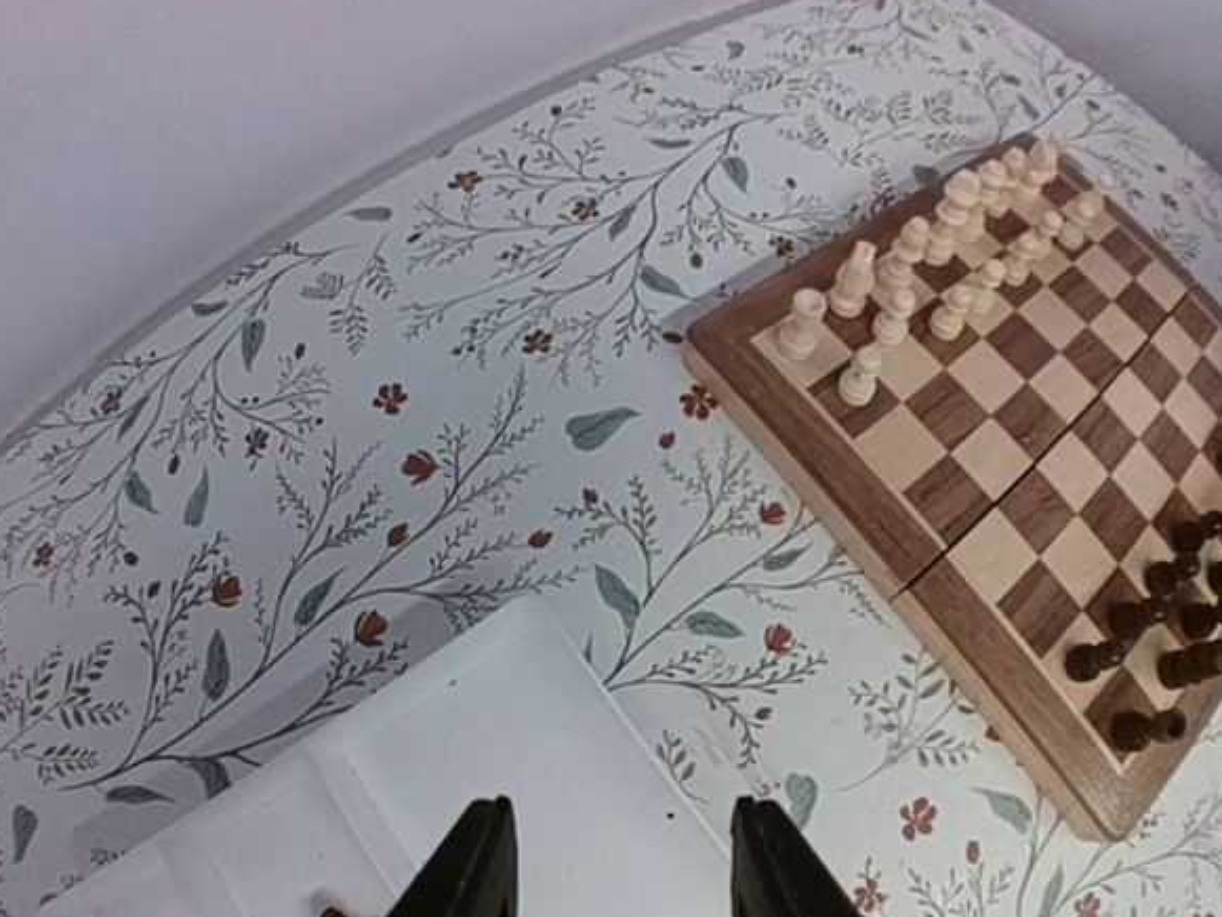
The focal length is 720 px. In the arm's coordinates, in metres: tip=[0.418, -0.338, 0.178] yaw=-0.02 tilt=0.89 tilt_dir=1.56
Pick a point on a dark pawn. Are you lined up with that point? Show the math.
Dark pawn: pixel (1136, 730)
Going straight down, the gripper lands at: (629, 805)
Gap right in the picture ~ 0.197 m
Gap up in the picture ~ 0.008 m
Picture right, in the arm's axes = (cos(yaw), sin(yaw)) = (cos(-0.02), sin(-0.02)) = (1.000, -0.020)
Picture up, in the arm's axes = (-sin(yaw), cos(yaw)) = (0.020, 1.000)
Move = gap right * picture right + gap up * picture up = 0.197 * (1.000, -0.020) + 0.008 * (0.020, 1.000) = (0.197, 0.004) m
Target = tip + move = (0.418, -0.338) + (0.197, 0.004) = (0.615, -0.334) m
Distance to move = sqrt(0.197**2 + 0.004**2) = 0.197 m
Lined up (within 0.02 m)? 0.197 >= 0.02, so no
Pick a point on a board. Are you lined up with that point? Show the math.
Board: pixel (1010, 482)
Going straight down, the gripper lands at: (629, 805)
Gap right in the picture ~ 0.160 m
Gap up in the picture ~ 0.118 m
Picture right, in the arm's axes = (cos(yaw), sin(yaw)) = (cos(-0.02), sin(-0.02)) = (1.000, -0.020)
Picture up, in the arm's axes = (-sin(yaw), cos(yaw)) = (0.020, 1.000)
Move = gap right * picture right + gap up * picture up = 0.160 * (1.000, -0.020) + 0.118 * (0.020, 1.000) = (0.162, 0.115) m
Target = tip + move = (0.418, -0.338) + (0.162, 0.115) = (0.580, -0.223) m
Distance to move = sqrt(0.162**2 + 0.115**2) = 0.199 m
Lined up (within 0.02 m)? 0.199 >= 0.02, so no
